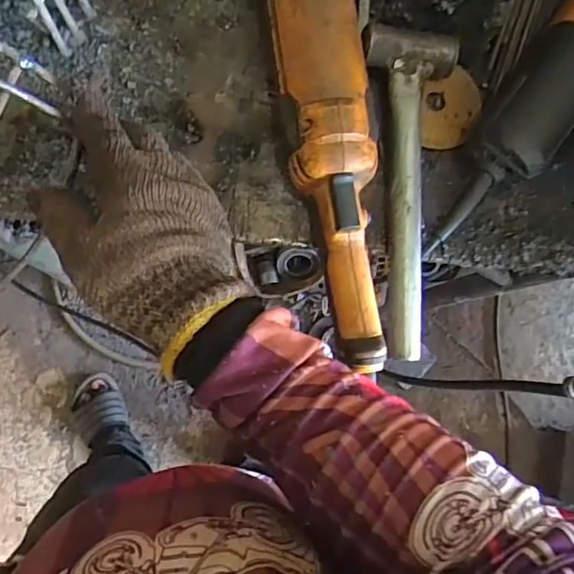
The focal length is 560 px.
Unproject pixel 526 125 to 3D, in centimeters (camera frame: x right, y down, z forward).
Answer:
(16.2, -10.9, 37.8)

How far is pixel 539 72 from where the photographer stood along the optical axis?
390 mm

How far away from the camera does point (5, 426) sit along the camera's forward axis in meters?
1.186

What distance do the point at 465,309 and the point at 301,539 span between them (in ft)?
3.489

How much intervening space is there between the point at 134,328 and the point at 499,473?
0.208 meters

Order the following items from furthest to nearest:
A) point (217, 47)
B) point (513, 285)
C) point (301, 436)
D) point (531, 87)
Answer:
point (513, 285)
point (217, 47)
point (531, 87)
point (301, 436)

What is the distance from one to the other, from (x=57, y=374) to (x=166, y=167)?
1004 mm

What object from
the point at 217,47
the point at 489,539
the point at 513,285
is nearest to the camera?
the point at 489,539

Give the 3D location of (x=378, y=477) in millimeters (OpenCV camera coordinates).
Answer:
(45, 94, 274)

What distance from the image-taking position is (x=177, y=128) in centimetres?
41.6

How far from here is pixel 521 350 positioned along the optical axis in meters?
1.303

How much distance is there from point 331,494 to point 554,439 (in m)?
1.068

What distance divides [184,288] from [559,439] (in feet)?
3.620

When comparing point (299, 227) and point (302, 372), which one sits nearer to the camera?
point (302, 372)

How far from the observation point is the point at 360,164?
368 mm

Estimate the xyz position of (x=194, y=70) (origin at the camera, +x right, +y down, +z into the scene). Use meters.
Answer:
(-0.070, -0.164, 0.424)

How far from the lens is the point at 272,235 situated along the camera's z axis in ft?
1.354

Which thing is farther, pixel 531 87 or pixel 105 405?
pixel 105 405

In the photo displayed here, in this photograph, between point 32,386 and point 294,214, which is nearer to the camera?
point 294,214

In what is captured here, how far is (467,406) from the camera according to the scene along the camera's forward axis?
128.8 cm

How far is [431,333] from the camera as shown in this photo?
51.63 inches

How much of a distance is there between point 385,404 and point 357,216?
0.135 m

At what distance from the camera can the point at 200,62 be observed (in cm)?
42.5
